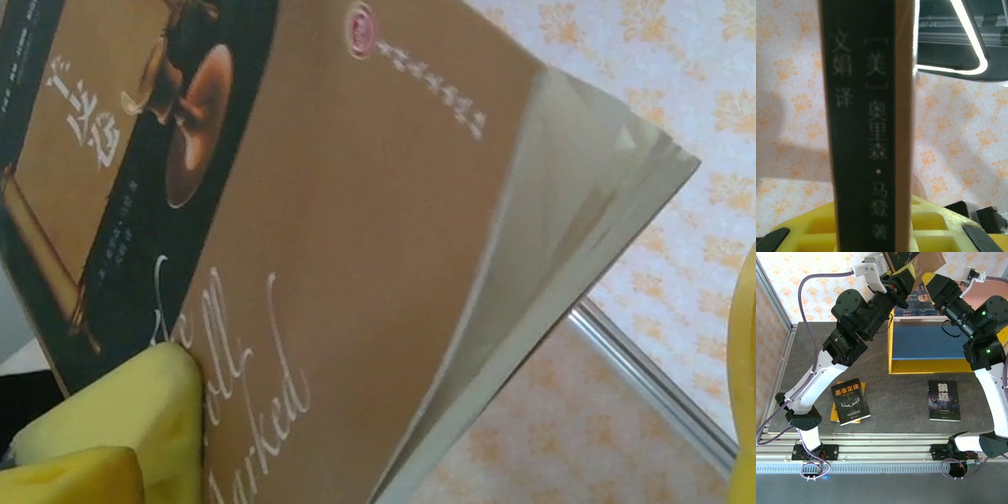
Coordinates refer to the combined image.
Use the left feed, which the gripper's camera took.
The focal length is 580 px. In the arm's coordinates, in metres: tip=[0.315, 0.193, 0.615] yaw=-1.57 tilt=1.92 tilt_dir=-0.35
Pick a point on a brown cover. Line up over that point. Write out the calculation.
Brown cover: at (340, 202)
Spot straight below the gripper: (437, 475)
Error right in the image ≈ 0.019 m, ignoring height (the point only appears left of the landing spot because of the viewpoint)
Error up in the image ≈ 0.002 m
Image right, in the arm's axes = (cos(yaw), sin(yaw)) = (cos(-1.57), sin(-1.57)) = (0.001, -1.000)
Image up, in the arm's axes = (-sin(yaw), cos(yaw)) = (1.000, 0.001)
Move = error right · image right + error up · image up = 0.019 · (0.001, -1.000) + 0.002 · (1.000, 0.001) = (0.002, -0.019) m
Goal = tip + move = (0.315, 0.193) + (0.002, -0.019) = (0.317, 0.174) m
Length of the move = √(0.002² + (-0.019)²) = 0.019 m
Already lined up (within 0.02 m)? 0.019 < 0.02, so yes
